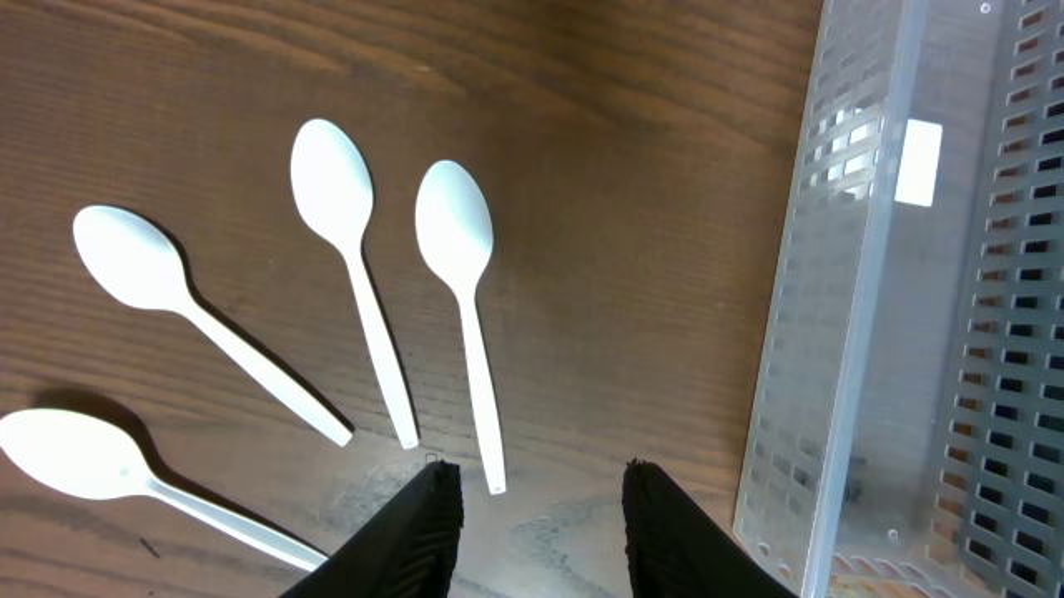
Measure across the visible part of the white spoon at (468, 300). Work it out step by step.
Actual span ≈ 16.8 cm
Edge pixels: (440, 161), (505, 484)
Span in pixels = √((505 - 440)² + (484 - 161)²) = 329 px
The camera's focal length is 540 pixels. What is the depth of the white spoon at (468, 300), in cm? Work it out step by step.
Depth = focal length × actual span / span in pixels = 540 × 16.8 / 329 = 27.6 cm
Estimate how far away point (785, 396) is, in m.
0.254
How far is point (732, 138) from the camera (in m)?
0.287
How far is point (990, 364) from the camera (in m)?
0.275
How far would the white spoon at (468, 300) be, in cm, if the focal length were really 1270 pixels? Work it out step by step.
Depth = focal length × actual span / span in pixels = 1270 × 16.8 / 329 = 64.9 cm
